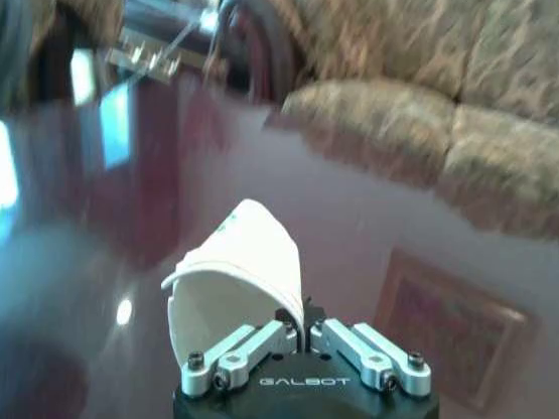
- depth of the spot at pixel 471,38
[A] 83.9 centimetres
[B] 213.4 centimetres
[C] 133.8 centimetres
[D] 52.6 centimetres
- C
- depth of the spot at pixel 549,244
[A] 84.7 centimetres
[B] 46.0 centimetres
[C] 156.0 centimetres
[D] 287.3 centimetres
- B
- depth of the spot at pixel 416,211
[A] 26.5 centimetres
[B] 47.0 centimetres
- B
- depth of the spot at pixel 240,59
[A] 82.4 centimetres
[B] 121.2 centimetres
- B
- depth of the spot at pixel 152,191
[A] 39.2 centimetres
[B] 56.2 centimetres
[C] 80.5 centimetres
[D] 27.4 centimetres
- A
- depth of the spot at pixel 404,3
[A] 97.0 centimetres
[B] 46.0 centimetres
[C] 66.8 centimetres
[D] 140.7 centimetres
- D
